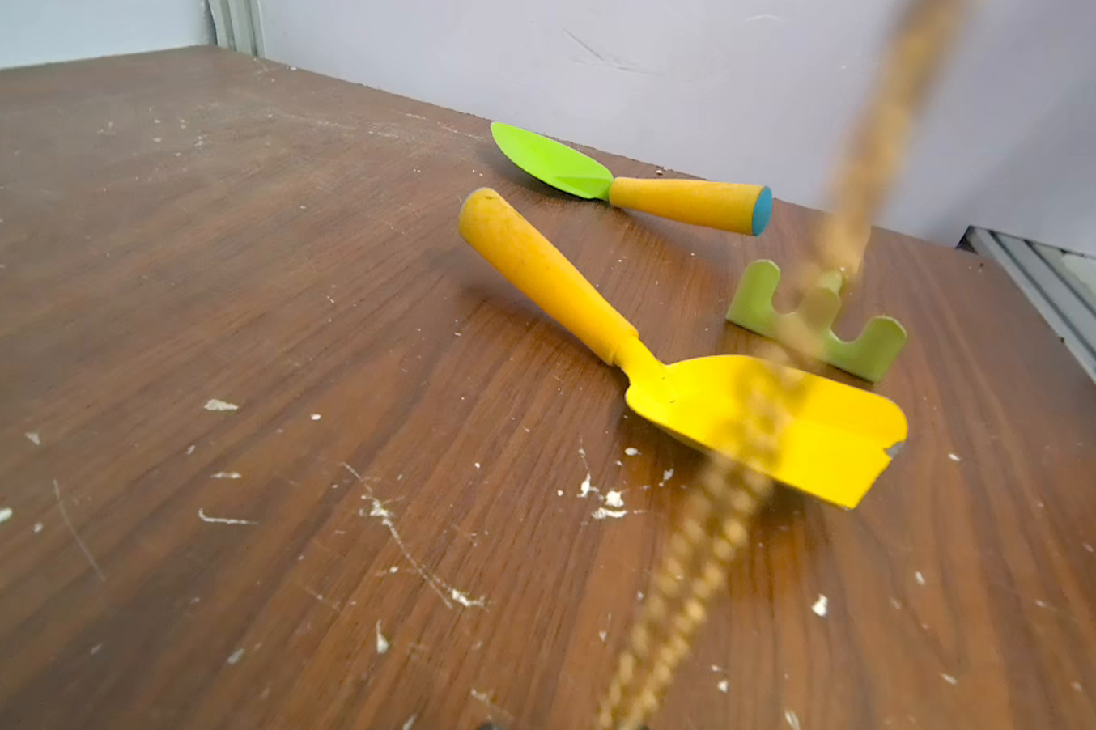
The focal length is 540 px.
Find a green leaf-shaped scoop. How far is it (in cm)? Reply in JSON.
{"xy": [552, 162], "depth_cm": 38.7}
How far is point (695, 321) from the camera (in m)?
0.274
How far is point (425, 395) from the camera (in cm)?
20.1
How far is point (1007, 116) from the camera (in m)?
0.426
